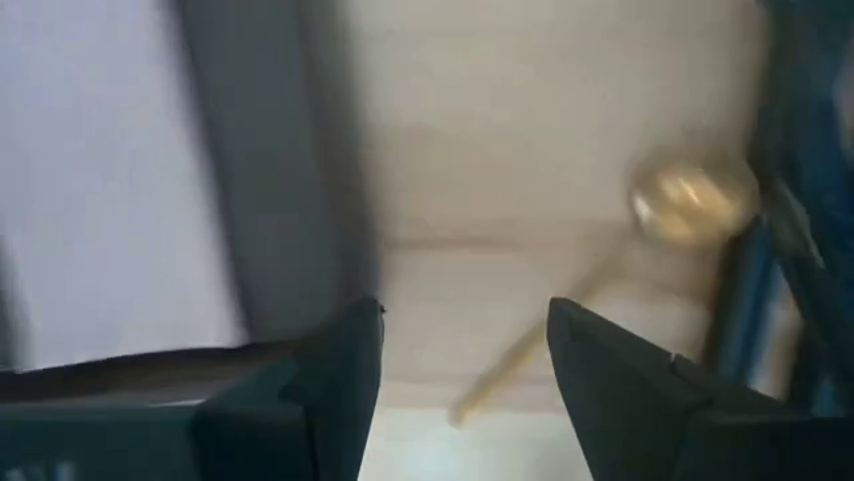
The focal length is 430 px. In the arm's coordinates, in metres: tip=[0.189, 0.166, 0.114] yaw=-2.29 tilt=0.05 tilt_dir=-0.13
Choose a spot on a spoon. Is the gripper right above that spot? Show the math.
Spoon: at (614, 273)
Going straight down, the gripper lands at: (454, 201)
Offset right in the picture ≈ 0.089 m
Offset up in the picture ≈ -0.039 m
Picture right, in the arm's axes = (cos(yaw), sin(yaw)) = (cos(-2.29), sin(-2.29)) = (-0.659, -0.752)
Picture up, in the arm's axes = (-sin(yaw), cos(yaw)) = (0.752, -0.659)
Move = offset right × picture right + offset up × picture up = 0.089 × (-0.659, -0.752) + (-0.039) × (0.752, -0.659) = (-0.088, -0.041) m
New position = tip + move = (0.189, 0.166) + (-0.088, -0.041) = (0.101, 0.125) m
Distance to move = √((-0.088)² + (-0.041)²) = 0.097 m
Lined up (within 0.02 m)? 0.097 ≥ 0.02, so no
